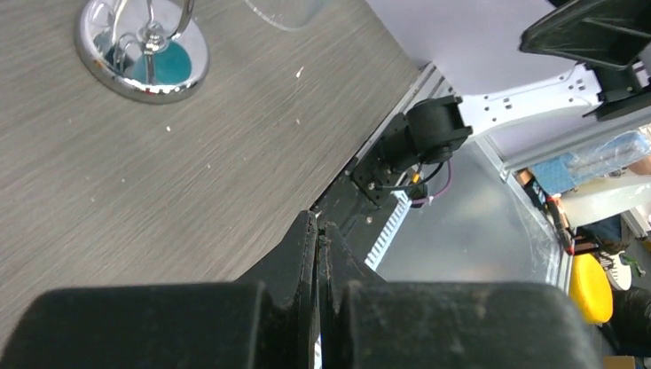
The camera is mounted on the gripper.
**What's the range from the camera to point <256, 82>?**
Point <256, 82> appears at a camera distance of 540 mm.

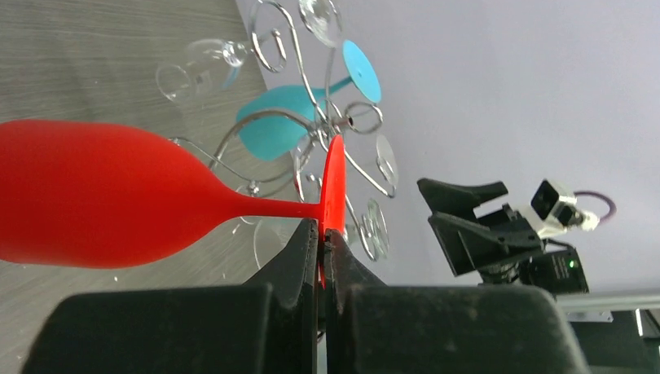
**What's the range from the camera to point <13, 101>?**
Point <13, 101> appears at a camera distance of 384 mm.

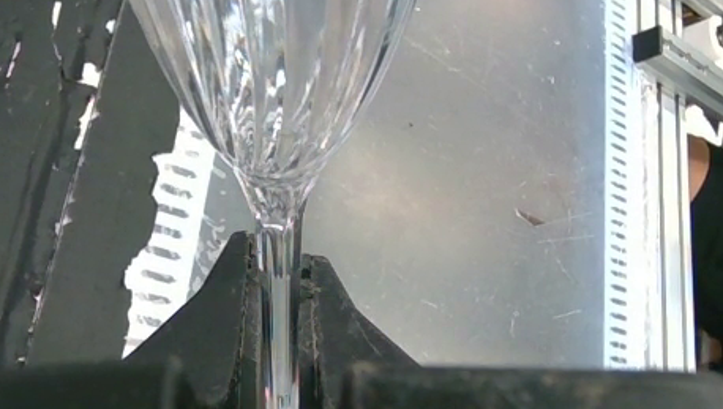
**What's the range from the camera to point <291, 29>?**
Point <291, 29> appears at a camera distance of 90 mm.

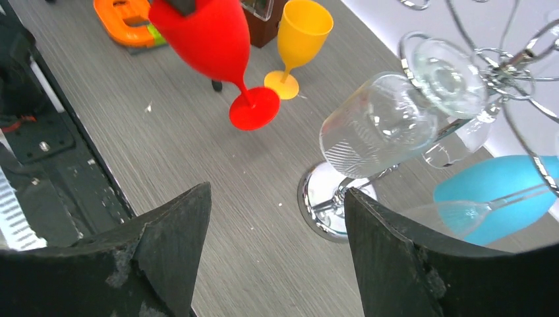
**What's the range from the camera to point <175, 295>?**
Point <175, 295> appears at a camera distance of 101 mm.

